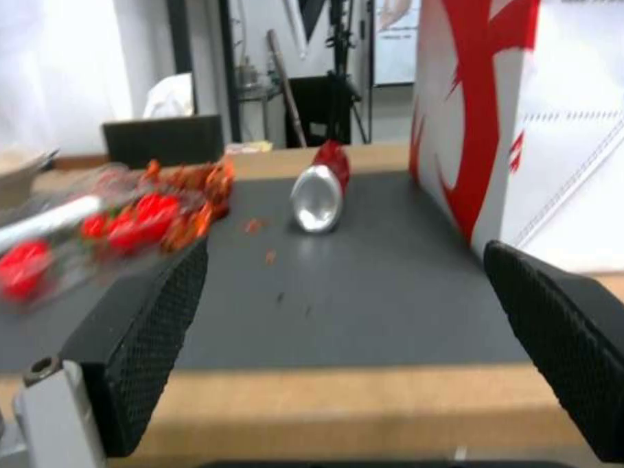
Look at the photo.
Q: Seen from the camera, which is farther off, the point at <160, 274> or the crushed red can at <325, 189>? Use a full sentence.
A: Seen from the camera, of the point at <160, 274> and the crushed red can at <325, 189> the further one is the crushed red can at <325, 189>.
Q: Seen from the camera, which is farther off, the takeout bag at <535, 115> or the point at <438, 44>? Use a full sentence.
A: Seen from the camera, of the takeout bag at <535, 115> and the point at <438, 44> the further one is the point at <438, 44>.
Q: Seen from the camera, which is farther off, the point at <541, 44> or the point at <276, 176>? Use a full sentence.
A: Seen from the camera, of the point at <541, 44> and the point at <276, 176> the further one is the point at <276, 176>.
Q: Seen from the camera, which is farther off, the point at <349, 60> or the point at <197, 224>? Use a full sentence.
A: Seen from the camera, of the point at <349, 60> and the point at <197, 224> the further one is the point at <349, 60>.
Q: camera to the point at <375, 424> distance pls
Use a full sentence.
A: Measured from the camera, the point at <375, 424> is 17.8 cm away.
